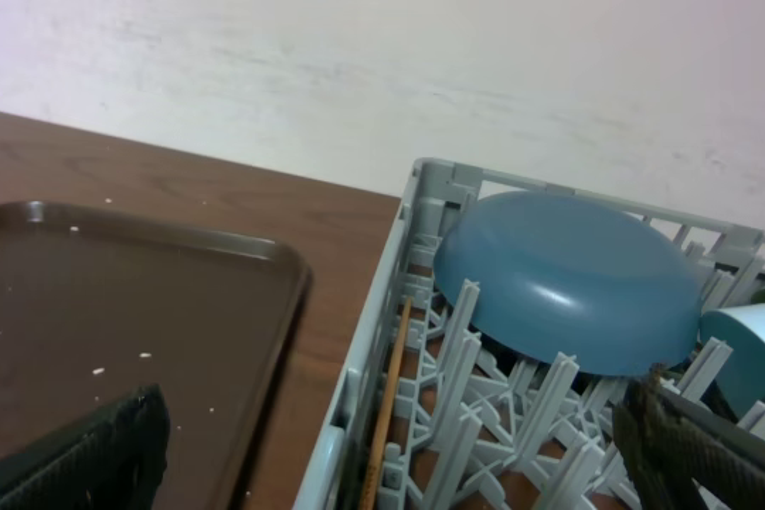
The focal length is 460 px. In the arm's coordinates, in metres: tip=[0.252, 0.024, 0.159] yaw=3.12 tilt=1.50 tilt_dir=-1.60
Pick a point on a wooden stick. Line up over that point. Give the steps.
Wooden stick: at (386, 397)
Going straight down, the gripper lands: below the image
Error right in the image ≈ 0.021 m
Error up in the image ≈ 0.147 m
Image right, in the arm's axes = (cos(yaw), sin(yaw)) = (cos(3.12), sin(3.12)) = (-1.000, 0.022)
Image up, in the arm's axes = (-sin(yaw), cos(yaw)) = (-0.022, -1.000)
Move = error right * image right + error up * image up = 0.021 * (-1.000, 0.022) + 0.147 * (-0.022, -1.000) = (-0.024, -0.147) m
Target = tip + move = (0.252, 0.024) + (-0.024, -0.147) = (0.228, -0.123) m
Length of the move = sqrt((-0.024)^2 + (-0.147)^2) = 0.149 m
Lined up before the move (within 0.02 m)? 0.149 >= 0.02, so no
